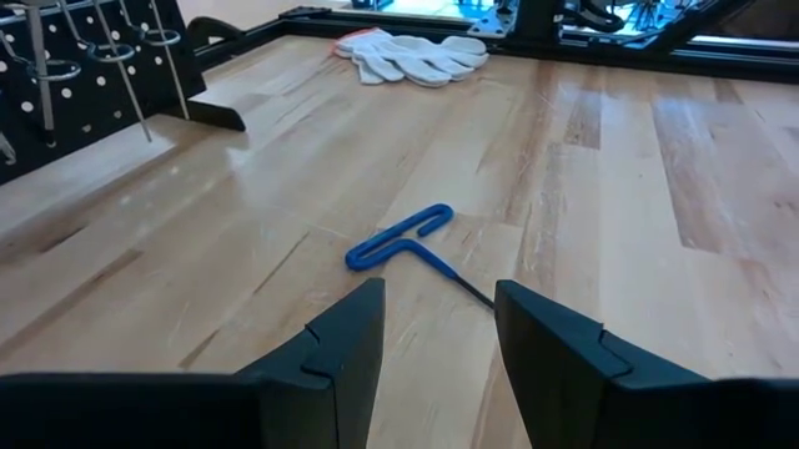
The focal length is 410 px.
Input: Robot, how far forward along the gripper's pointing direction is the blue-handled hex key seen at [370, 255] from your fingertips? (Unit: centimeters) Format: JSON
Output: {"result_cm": 11.9}
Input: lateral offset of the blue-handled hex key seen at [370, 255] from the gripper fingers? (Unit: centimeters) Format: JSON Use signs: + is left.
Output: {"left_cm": 3.0}
